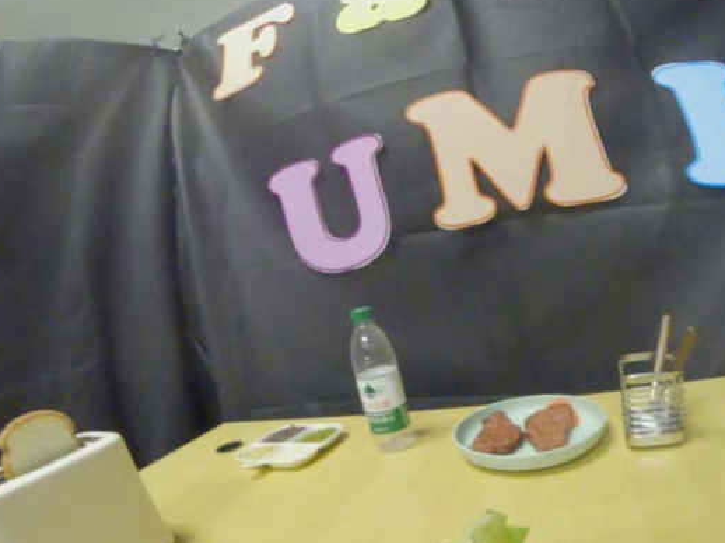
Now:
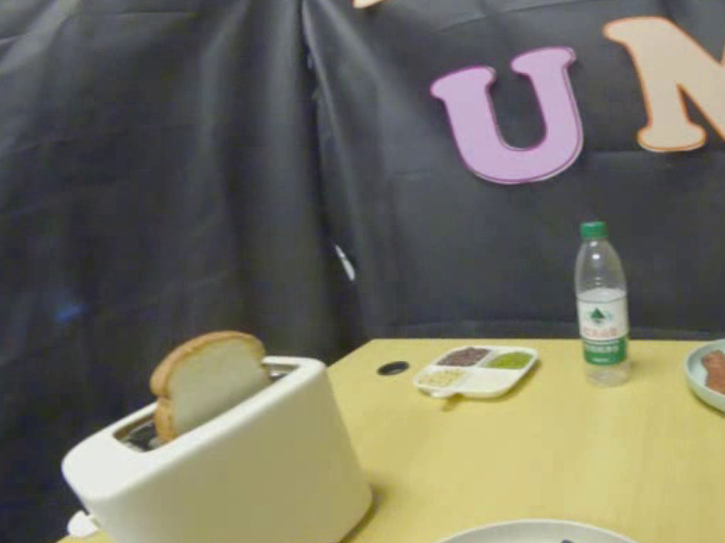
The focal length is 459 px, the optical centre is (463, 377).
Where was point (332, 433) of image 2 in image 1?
[131, 486]
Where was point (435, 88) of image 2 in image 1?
[272, 184]
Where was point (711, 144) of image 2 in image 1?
[503, 214]
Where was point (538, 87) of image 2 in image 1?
[352, 177]
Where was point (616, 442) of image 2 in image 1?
[374, 498]
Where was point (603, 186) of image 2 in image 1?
[416, 266]
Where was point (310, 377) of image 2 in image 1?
[106, 444]
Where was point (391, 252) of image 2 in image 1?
[238, 340]
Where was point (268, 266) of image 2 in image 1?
[131, 355]
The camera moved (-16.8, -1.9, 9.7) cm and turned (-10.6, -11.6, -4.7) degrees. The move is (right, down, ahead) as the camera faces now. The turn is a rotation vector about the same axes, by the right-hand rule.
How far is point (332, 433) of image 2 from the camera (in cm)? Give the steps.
In image 1: (131, 486)
Lens distortion: too large to triangulate
Estimated depth ≈ 34.6 cm
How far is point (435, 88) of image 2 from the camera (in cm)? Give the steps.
In image 1: (272, 184)
Lens distortion: too large to triangulate
Estimated depth ≈ 82.9 cm
